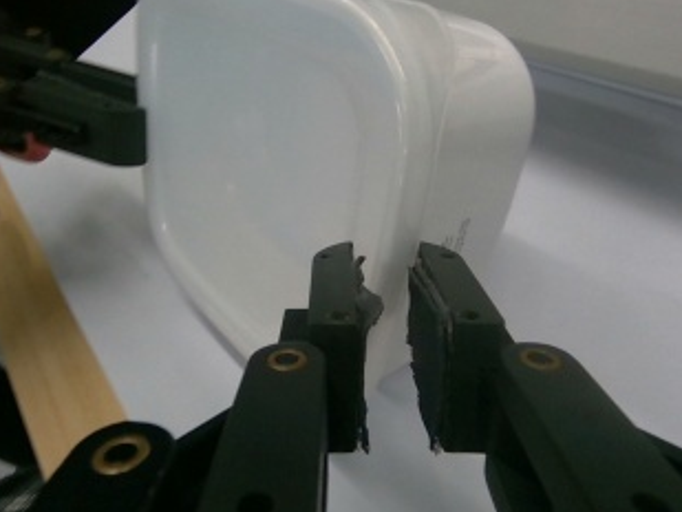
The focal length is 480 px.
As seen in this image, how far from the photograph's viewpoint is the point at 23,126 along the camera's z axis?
168 millimetres

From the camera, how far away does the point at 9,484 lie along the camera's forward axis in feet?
0.995

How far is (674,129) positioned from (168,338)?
23.0 cm

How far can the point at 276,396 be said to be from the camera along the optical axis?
0.061 meters

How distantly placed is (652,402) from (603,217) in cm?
6.6

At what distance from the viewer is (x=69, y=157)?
1.138 feet

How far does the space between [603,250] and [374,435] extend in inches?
4.10

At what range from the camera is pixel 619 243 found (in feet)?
0.549

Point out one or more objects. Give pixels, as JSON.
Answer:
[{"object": "container", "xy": [316, 157]}]

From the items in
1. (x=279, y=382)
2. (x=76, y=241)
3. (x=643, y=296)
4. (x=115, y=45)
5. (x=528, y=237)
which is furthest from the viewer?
(x=115, y=45)

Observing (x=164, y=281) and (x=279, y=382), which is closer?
(x=279, y=382)

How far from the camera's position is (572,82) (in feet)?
0.677

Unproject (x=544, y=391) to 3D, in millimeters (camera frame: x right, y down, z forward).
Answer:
(26, 17, 61)

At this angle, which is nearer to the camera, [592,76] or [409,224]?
[409,224]

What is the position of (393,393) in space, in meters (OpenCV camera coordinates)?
(0.019, 0.050, 0.174)

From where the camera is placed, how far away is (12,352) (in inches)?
11.68

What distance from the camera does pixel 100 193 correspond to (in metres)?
0.309

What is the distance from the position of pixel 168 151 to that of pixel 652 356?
0.594ft
